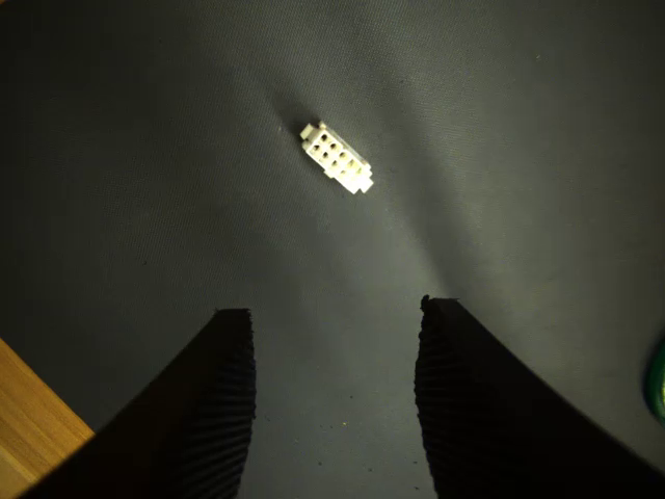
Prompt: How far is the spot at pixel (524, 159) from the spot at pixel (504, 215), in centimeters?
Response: Around 2.2 cm

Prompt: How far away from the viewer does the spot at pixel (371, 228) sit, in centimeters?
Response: Around 23.0 cm

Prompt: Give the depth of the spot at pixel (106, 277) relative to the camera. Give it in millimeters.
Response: Around 221 mm

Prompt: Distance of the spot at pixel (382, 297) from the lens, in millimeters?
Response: Around 242 mm

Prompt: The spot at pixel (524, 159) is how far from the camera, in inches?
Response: Around 9.1 in

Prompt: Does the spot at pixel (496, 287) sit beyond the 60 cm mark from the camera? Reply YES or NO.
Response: NO

